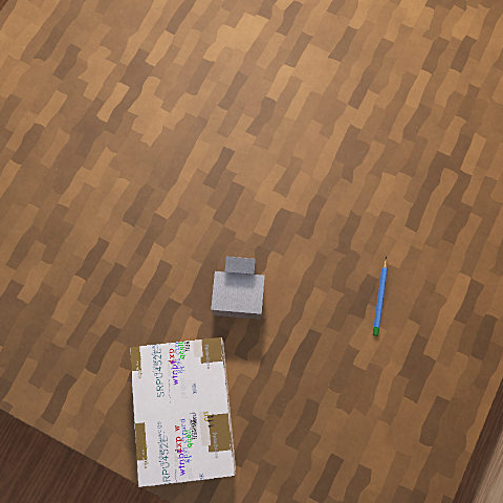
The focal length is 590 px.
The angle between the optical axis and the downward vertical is 13 deg.
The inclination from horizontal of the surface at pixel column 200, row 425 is 0 deg.
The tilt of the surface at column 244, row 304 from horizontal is 0 deg.
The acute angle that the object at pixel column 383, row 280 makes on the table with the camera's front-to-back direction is 9 deg.
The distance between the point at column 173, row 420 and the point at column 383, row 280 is 41 centimetres.
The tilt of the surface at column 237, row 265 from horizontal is 11 deg.
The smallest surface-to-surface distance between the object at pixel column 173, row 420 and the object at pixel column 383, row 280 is 25 centimetres.
